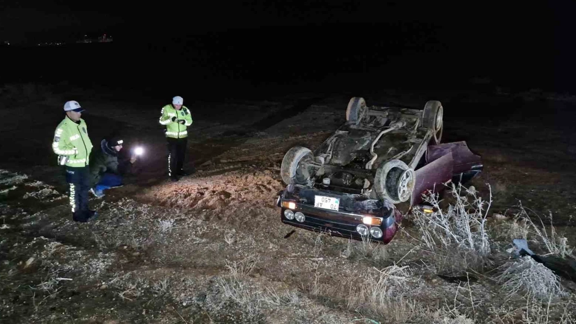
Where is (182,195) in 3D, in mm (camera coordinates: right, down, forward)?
(-1741, 560, 7490)

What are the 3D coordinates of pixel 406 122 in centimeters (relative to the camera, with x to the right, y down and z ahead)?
(191, -64, 731)

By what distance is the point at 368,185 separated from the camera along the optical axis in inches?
226

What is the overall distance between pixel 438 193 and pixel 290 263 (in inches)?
111

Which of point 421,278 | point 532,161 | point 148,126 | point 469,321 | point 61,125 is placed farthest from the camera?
point 148,126

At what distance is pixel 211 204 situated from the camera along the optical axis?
7121 millimetres

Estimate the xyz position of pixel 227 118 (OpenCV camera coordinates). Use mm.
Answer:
(-1932, -1389, 14444)

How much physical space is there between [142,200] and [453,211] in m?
4.74

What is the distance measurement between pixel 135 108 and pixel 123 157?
8.55 m

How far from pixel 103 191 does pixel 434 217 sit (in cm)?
533

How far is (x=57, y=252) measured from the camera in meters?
5.56

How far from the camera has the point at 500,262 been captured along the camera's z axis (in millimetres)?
5207

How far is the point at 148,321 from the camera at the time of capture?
424cm

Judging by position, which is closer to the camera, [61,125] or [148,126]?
[61,125]

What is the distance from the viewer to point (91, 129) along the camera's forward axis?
12767mm

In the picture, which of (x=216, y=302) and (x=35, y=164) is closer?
(x=216, y=302)

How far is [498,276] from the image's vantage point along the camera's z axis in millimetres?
4895

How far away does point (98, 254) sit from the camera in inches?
217

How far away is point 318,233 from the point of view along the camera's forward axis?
5.95 meters

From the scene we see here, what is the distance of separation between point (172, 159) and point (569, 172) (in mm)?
7365

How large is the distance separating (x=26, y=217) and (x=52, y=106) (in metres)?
11.2

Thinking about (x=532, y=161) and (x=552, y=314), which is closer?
(x=552, y=314)

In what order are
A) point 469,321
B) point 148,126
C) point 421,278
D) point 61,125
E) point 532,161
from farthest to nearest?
point 148,126 → point 532,161 → point 61,125 → point 421,278 → point 469,321
